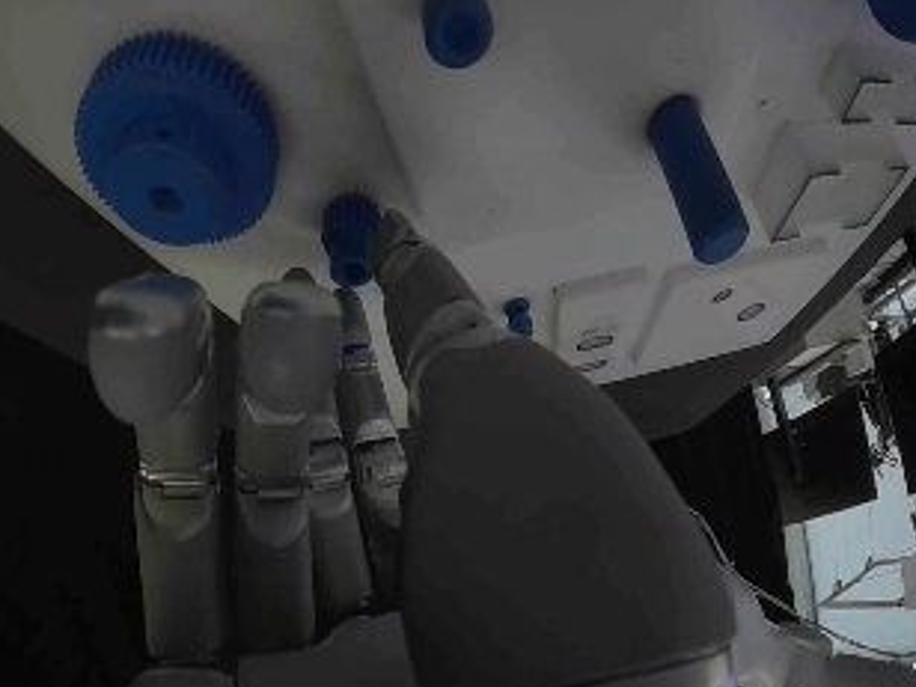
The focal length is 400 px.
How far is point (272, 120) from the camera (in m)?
0.100
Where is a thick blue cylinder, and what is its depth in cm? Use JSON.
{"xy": [706, 203], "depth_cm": 8.5}
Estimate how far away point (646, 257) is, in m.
0.180
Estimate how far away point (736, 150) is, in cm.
12.2
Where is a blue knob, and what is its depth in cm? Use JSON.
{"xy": [176, 138], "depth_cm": 8.0}
